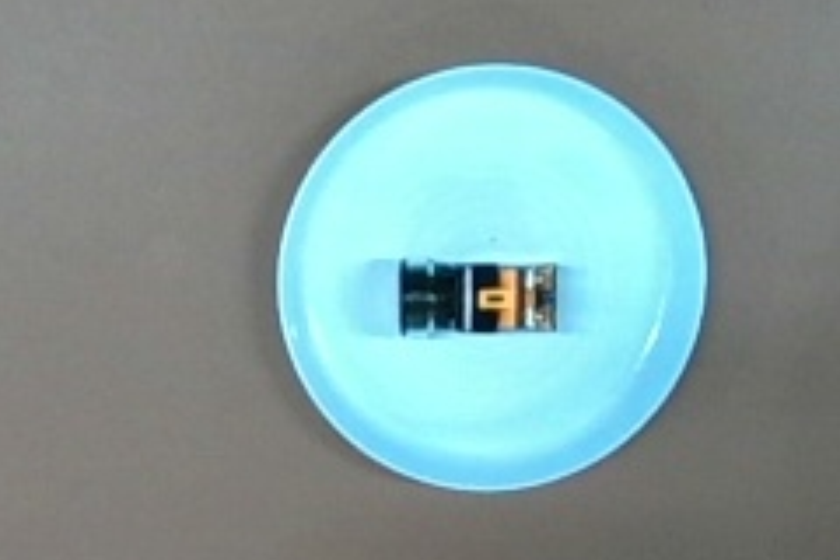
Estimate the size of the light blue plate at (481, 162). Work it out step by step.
Real size ≈ 18.7 cm
Opposite edges: (278, 276), (705, 276)
Apparent size = 705 − 278 = 427 px
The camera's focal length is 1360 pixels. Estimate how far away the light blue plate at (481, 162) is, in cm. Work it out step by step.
Distance from the camera = focal length × real size / apparent size = 1360 × 18.7 / 427 = 59.6 cm
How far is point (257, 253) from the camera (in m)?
0.62
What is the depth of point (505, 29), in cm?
59.3
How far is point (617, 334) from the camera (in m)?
0.61
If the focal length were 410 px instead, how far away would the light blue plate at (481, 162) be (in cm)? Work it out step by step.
Distance from the camera = focal length × real size / apparent size = 410 × 18.7 / 427 = 18.0 cm
